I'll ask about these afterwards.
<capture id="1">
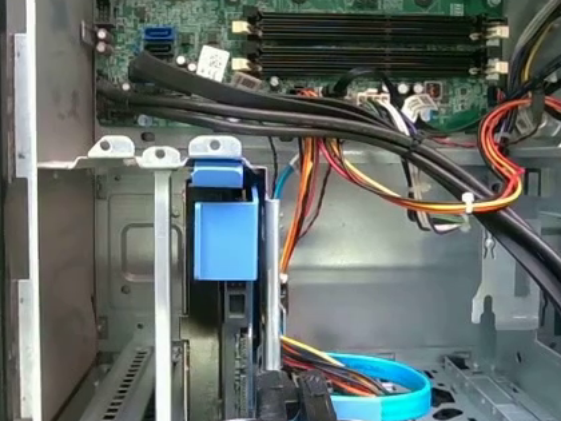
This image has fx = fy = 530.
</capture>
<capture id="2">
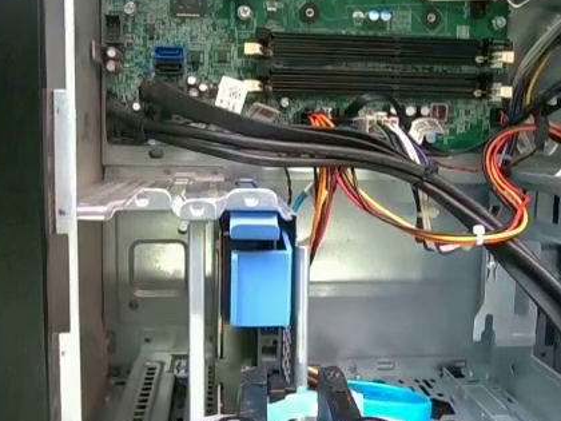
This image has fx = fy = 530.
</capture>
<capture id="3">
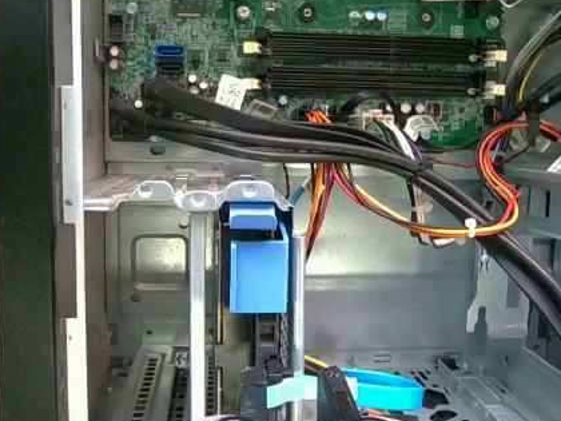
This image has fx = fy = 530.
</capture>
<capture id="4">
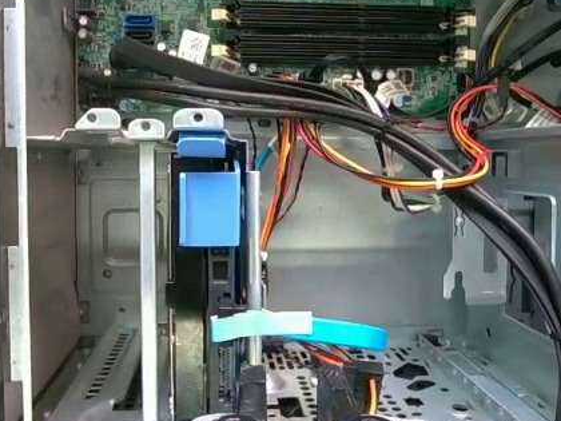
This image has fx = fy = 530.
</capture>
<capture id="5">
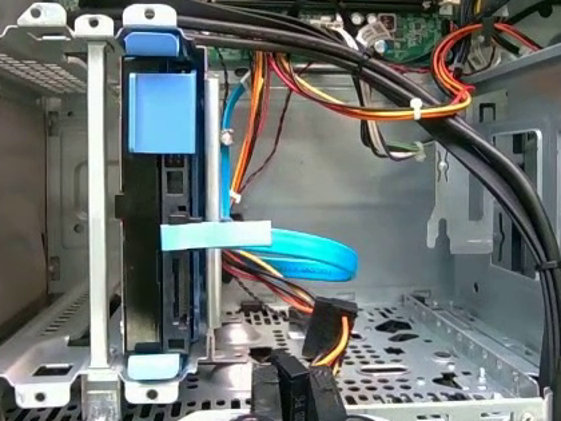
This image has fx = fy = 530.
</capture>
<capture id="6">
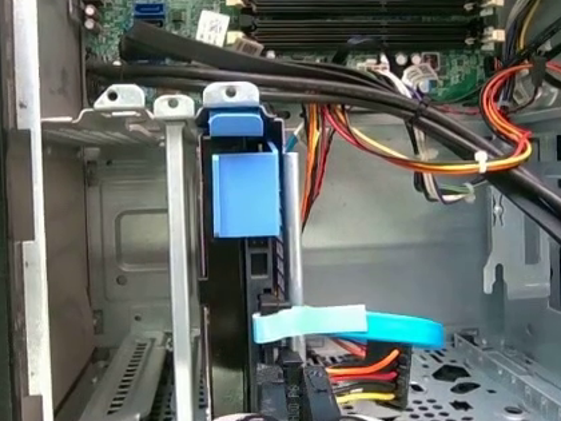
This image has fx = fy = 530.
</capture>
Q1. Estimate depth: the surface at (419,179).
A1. Around 27.4 centimeters.

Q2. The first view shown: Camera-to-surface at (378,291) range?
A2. Somewhere near 34.7 centimeters.

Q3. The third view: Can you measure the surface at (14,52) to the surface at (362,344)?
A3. About 29.0 centimeters.

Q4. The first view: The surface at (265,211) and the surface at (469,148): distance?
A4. About 18.7 centimeters apart.

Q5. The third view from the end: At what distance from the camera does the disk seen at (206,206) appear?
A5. The disk seen at (206,206) sits about 18.4 centimeters away.

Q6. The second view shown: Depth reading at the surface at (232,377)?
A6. Roughly 19.2 centimeters.

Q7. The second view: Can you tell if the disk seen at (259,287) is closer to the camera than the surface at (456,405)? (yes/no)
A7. Yes.

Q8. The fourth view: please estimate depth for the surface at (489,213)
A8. Close to 25.2 centimeters.

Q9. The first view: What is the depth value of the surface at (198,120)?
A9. 24.1 centimeters or so.

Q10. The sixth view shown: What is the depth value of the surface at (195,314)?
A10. It's 17.2 centimeters away.

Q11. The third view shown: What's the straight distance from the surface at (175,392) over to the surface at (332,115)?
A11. 18.0 centimeters

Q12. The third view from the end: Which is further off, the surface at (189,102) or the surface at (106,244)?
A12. Farther: the surface at (106,244)

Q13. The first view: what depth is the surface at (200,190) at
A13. About 17.8 centimeters from the camera.

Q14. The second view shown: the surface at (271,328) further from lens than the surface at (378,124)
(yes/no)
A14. No.

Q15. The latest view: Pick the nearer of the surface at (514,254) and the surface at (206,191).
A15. The surface at (206,191), by the look of it.

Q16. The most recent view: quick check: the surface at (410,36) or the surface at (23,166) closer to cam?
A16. Looks like the surface at (23,166).

